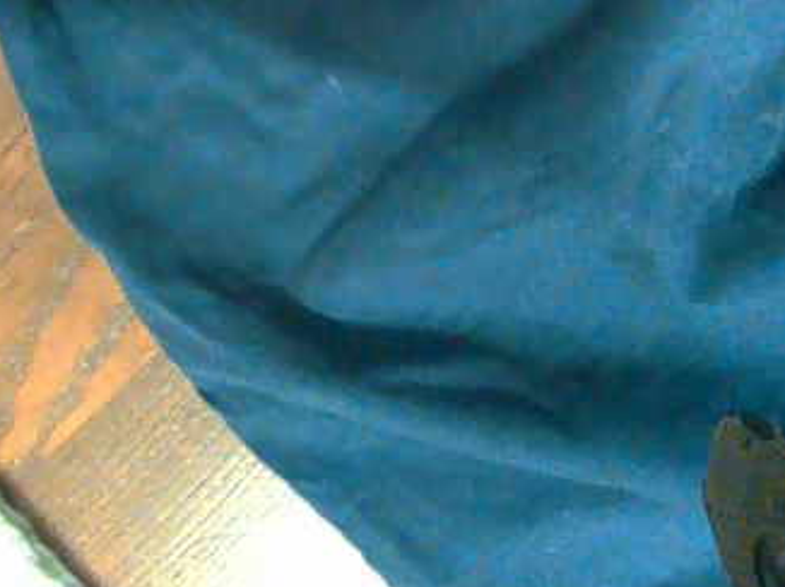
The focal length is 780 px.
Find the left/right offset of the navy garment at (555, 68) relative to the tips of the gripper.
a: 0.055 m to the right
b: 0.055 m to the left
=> a: 0.055 m to the right
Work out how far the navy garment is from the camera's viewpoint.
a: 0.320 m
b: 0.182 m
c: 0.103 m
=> b: 0.182 m
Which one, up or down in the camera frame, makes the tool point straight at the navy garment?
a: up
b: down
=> a: up
